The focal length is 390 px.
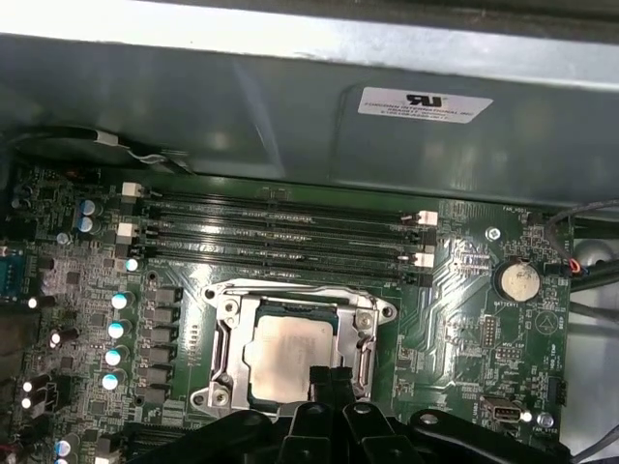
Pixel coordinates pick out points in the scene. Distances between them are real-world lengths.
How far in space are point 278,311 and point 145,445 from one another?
9.6 cm

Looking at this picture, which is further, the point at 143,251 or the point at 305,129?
the point at 143,251

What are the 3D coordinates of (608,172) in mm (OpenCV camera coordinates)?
(108, -23, 135)

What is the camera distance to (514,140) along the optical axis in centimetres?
11.3

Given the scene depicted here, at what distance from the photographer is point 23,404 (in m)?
0.189

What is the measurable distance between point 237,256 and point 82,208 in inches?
3.30

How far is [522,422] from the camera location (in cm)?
19.8

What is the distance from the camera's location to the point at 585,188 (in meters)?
0.161

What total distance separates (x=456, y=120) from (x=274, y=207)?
0.117 meters

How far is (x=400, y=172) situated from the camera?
6.65 inches

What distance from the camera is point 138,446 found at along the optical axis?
194 millimetres

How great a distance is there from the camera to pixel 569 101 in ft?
0.272

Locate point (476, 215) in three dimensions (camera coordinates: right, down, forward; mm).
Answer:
(90, -11, 203)

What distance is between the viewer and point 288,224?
0.202 m

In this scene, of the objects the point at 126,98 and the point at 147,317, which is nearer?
the point at 126,98

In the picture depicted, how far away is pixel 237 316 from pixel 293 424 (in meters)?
0.103

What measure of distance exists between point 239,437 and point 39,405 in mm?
161

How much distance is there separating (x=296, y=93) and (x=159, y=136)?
8.8cm

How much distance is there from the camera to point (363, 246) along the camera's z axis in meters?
0.201

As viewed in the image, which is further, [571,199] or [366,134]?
[571,199]

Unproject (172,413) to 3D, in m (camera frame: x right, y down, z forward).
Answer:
(-0.070, 0.093, 0.200)
